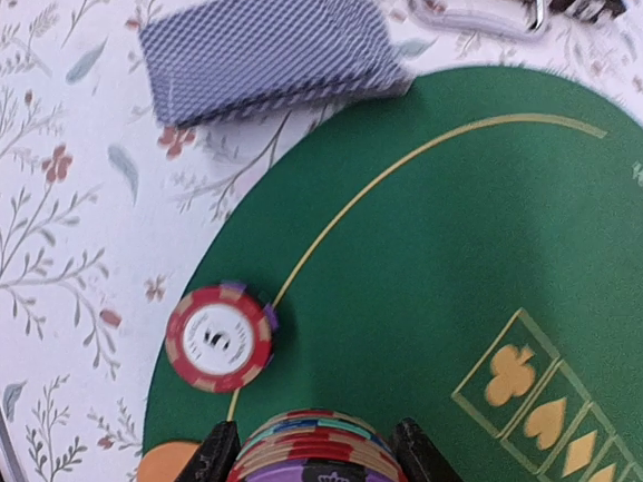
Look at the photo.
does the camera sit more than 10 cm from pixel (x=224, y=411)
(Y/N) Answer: Y.
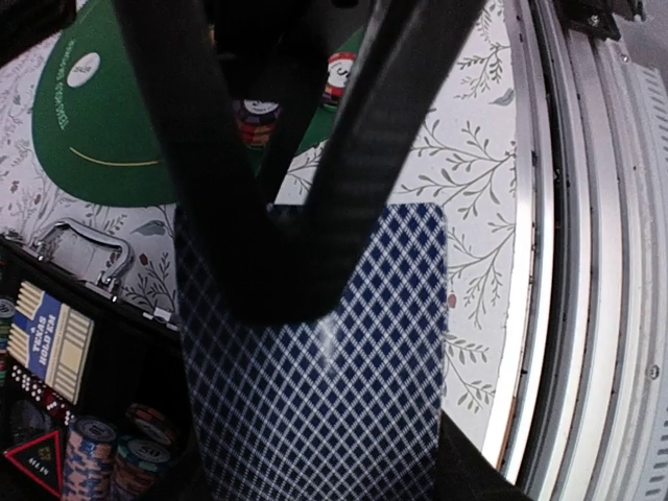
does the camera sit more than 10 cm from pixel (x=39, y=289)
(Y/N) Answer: Y.
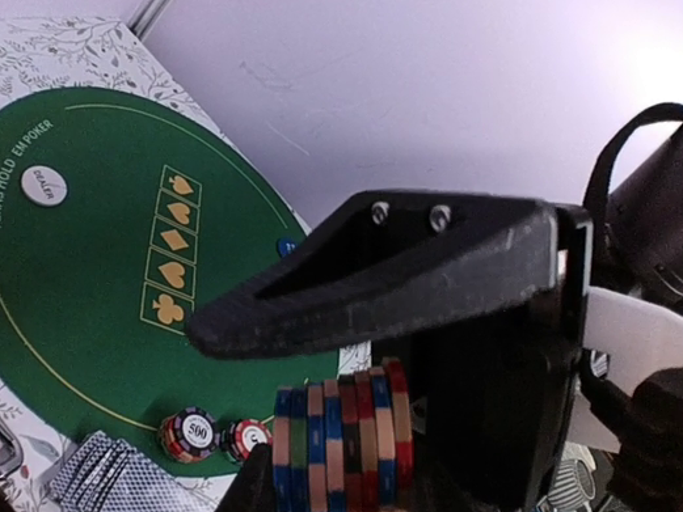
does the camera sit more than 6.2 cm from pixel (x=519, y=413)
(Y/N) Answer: Y.
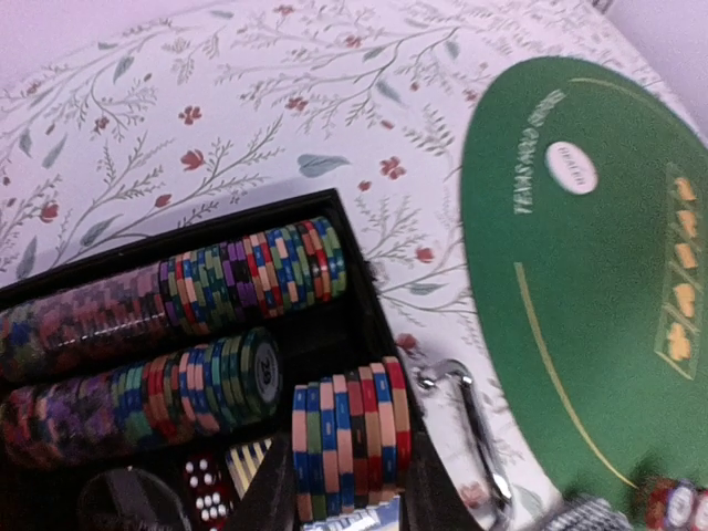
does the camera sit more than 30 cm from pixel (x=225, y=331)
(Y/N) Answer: N.
